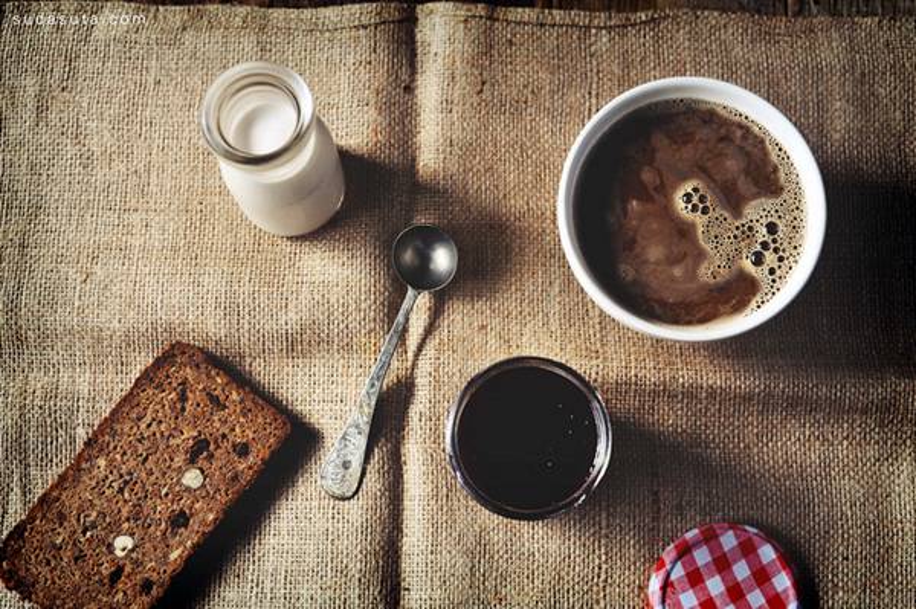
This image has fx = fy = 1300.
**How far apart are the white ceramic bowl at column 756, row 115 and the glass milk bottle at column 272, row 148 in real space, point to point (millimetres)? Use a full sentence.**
The white ceramic bowl at column 756, row 115 and the glass milk bottle at column 272, row 148 sit about 203 mm from each other.

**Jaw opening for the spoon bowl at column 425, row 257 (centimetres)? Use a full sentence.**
The spoon bowl at column 425, row 257 is approximately 2.9 cm in width.

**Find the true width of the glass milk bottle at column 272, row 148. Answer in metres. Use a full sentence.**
Edge to edge, the glass milk bottle at column 272, row 148 spans 0.048 m.

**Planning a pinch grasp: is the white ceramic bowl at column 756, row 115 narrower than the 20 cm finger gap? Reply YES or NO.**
YES

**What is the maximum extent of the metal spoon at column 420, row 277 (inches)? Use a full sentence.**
Along its longest axis, the metal spoon at column 420, row 277 measures 5.0 in.

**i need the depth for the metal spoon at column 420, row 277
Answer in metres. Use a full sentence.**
The z-distance from the camera to the metal spoon at column 420, row 277 is 0.580 m.

